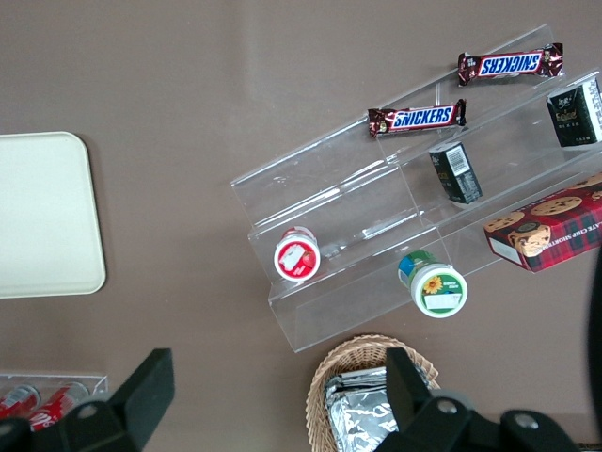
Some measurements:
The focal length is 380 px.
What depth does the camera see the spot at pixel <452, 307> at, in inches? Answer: It's about 13.9 inches away.
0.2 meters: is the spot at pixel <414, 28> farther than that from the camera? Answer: yes
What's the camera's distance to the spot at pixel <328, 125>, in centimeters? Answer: Roughly 54.5 centimeters from the viewpoint.
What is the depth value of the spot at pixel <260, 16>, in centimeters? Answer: 52.2 centimeters from the camera.
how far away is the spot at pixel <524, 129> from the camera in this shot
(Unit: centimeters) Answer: It's roughly 54.1 centimeters from the lens.
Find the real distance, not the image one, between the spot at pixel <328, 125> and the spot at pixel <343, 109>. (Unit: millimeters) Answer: I'd say 31 millimeters.
